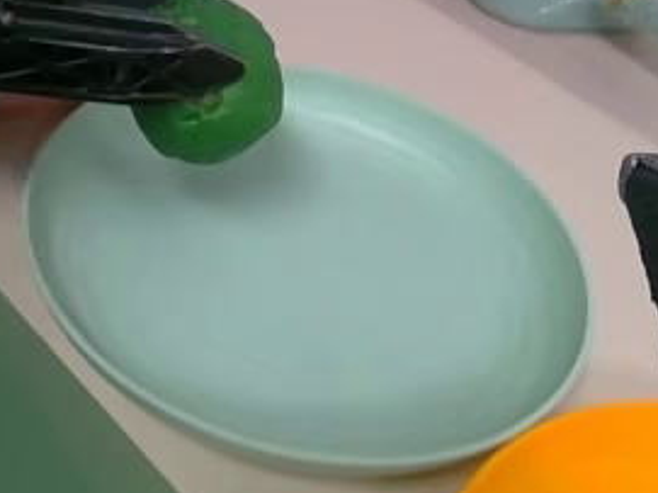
Operator: Work out how far the vegetable at (248, 117) is from the camera's viewpoint.
Robot: 12.2 in
Operator: Find which of the point at (6, 360) and the point at (207, 292) lies farther from the camera.
Robot: The point at (207, 292)
Operator: How far is the point at (195, 183) from me, looking through this camera?
Robot: 14.3 in
Operator: does the point at (52, 163) exceed 20 in in distance from the camera
Robot: No
Operator: From the camera's point of view, is the point at (401, 282) more than 33 in away?
Robot: No
Operator: Give me the depth of the point at (6, 229).
Robot: 12.5 in
